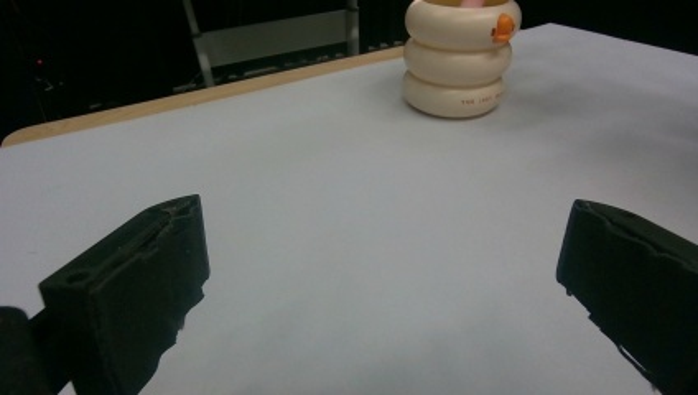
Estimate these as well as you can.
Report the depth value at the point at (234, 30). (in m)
1.591m

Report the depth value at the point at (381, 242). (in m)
0.228m

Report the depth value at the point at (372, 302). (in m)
0.195m

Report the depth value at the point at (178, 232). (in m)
0.074m

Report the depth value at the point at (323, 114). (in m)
0.371m

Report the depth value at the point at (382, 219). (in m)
0.244m

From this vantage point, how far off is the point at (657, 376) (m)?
0.065m

